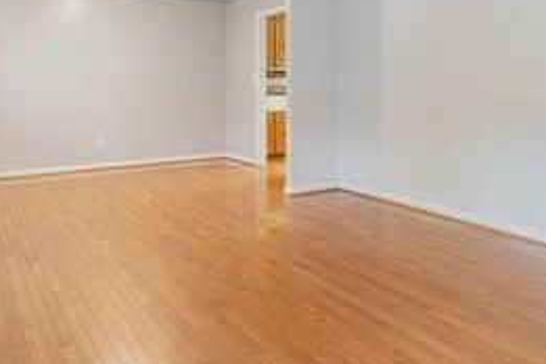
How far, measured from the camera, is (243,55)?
7.66 metres

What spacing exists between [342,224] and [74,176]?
412 centimetres

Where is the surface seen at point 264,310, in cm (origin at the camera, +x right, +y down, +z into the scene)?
(-1, 64, 288)

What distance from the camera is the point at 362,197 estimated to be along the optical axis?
17.8 ft

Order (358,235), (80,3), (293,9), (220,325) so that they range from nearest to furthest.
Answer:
1. (220,325)
2. (358,235)
3. (293,9)
4. (80,3)

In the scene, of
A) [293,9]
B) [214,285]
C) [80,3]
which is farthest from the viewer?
[80,3]

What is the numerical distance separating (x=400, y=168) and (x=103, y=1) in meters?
4.88

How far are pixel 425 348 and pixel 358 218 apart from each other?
7.43ft

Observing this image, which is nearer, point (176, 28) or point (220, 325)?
point (220, 325)

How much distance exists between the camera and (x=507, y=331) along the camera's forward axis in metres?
2.46

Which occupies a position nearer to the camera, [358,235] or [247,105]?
[358,235]

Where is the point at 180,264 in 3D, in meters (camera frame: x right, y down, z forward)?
(-0.56, 0.49, 3.64)

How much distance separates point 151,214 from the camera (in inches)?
198

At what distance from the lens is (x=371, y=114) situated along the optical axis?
527cm

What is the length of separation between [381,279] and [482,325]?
766 mm

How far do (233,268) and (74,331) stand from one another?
1.01 m

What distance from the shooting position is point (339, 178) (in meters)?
5.85

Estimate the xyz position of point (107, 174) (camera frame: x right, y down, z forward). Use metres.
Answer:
(-2.08, -0.19, 7.18)

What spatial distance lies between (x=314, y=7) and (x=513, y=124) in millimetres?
2650

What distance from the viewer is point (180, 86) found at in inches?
311

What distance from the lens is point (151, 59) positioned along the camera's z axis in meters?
7.64

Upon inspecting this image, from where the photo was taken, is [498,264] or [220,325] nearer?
[220,325]

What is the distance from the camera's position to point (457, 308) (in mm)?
2744
